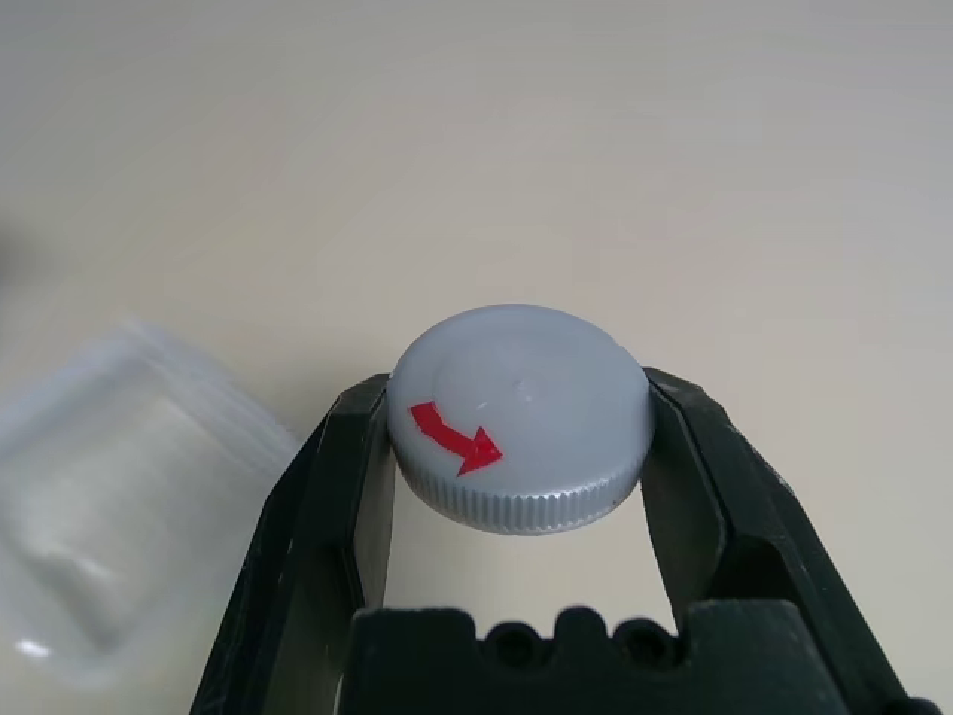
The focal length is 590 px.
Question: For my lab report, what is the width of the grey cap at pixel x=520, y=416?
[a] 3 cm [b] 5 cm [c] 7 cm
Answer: [b]

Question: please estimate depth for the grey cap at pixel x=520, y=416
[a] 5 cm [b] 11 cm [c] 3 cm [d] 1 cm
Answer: [b]

